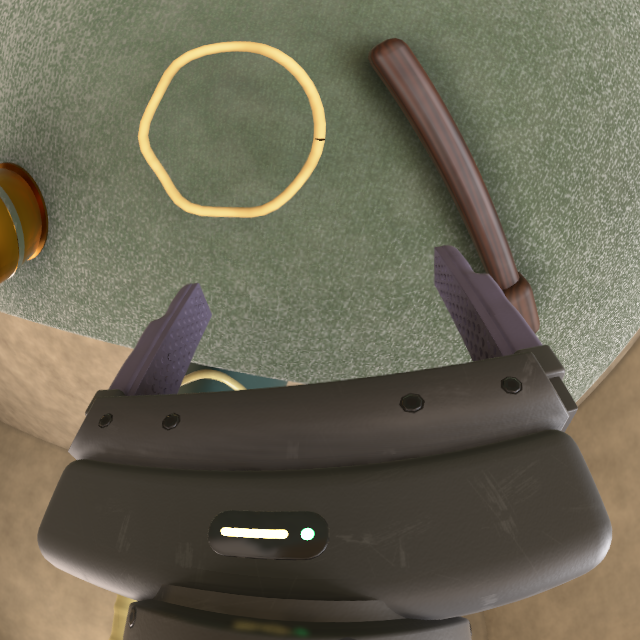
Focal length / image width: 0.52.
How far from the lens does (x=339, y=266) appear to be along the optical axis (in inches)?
13.56

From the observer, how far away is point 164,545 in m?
0.041

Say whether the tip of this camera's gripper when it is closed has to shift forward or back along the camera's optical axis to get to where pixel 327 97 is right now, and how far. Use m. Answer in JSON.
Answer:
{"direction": "forward", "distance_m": 0.086}

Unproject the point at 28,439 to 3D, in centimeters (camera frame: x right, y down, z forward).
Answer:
(-266.4, 109.2, 203.9)

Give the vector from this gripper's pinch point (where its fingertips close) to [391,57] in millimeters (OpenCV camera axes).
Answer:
(56, -180, 38)

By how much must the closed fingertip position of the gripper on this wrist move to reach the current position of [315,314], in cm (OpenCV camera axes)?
(-0.3, 1.1, 23.2)

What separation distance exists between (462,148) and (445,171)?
0.026 metres

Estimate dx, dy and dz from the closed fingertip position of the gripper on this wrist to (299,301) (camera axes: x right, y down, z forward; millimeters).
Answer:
(-21, -3, 220)

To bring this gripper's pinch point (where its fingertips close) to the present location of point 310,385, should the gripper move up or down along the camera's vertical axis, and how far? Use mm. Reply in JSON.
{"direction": "down", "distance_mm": 31}

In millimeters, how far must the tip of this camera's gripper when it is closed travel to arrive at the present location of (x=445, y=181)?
194

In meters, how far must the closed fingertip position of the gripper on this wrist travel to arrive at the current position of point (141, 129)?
0.188

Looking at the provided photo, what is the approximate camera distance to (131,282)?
347 mm

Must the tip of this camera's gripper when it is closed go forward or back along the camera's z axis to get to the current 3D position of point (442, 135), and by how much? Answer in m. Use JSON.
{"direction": "forward", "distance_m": 0.076}

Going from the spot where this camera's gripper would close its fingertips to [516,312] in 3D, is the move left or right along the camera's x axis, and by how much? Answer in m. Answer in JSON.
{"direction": "right", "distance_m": 0.065}

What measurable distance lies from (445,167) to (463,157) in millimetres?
19

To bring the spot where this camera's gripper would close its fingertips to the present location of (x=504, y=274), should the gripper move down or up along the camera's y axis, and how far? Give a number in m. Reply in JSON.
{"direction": "up", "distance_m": 0.031}

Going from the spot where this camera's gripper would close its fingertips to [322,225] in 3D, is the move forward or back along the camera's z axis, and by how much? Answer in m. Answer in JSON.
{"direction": "forward", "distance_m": 0.163}

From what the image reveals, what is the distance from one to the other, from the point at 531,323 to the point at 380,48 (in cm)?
33.0

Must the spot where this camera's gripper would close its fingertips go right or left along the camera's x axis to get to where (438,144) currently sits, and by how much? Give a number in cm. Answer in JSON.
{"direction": "right", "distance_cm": 10.0}

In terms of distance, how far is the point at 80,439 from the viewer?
0.062m
